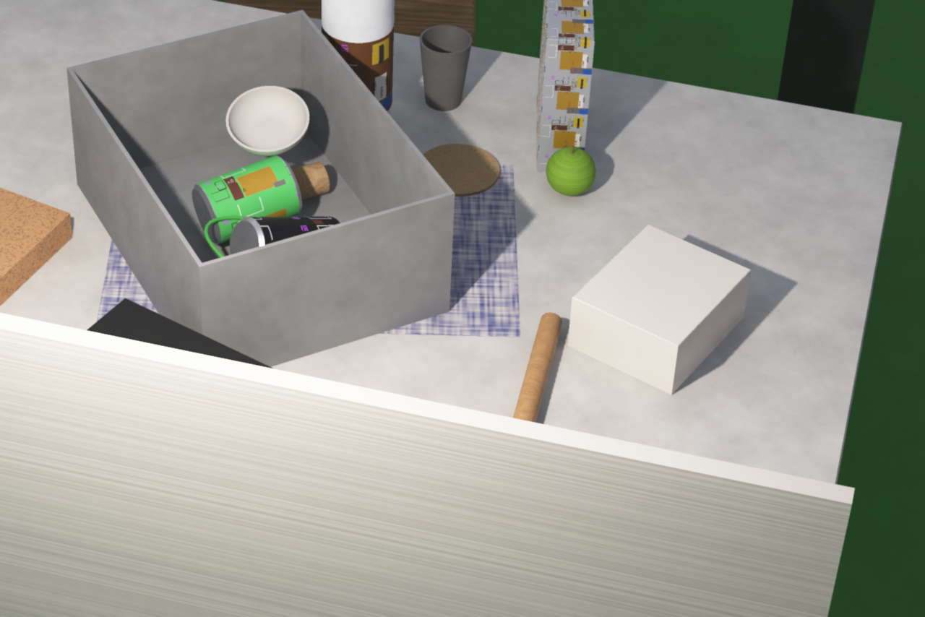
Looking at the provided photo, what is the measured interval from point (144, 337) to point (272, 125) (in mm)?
394

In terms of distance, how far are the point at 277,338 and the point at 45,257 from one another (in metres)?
0.324

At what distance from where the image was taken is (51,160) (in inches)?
107.98

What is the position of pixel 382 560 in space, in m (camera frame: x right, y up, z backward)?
(-0.075, -0.235, -2.095)

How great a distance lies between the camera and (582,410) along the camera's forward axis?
243.9 centimetres

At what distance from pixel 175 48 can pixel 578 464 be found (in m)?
0.935

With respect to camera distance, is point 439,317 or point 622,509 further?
point 439,317

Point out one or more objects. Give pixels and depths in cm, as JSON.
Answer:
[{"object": "can", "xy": [247, 196], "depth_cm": 257.1}]

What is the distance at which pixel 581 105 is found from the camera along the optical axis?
8.851 feet

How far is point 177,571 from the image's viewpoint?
218.0 centimetres

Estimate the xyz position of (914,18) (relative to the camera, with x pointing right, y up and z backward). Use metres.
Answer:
(0.970, 0.623, -4.811)

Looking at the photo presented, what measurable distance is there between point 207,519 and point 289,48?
2.622 ft

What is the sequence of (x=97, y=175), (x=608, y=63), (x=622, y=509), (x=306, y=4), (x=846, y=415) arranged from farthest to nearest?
(x=608, y=63), (x=306, y=4), (x=97, y=175), (x=846, y=415), (x=622, y=509)

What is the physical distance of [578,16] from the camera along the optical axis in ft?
8.778

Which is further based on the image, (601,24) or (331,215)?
(601,24)

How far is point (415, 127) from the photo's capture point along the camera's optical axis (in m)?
2.825

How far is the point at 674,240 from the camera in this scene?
2.555 meters

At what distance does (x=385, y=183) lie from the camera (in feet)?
8.564
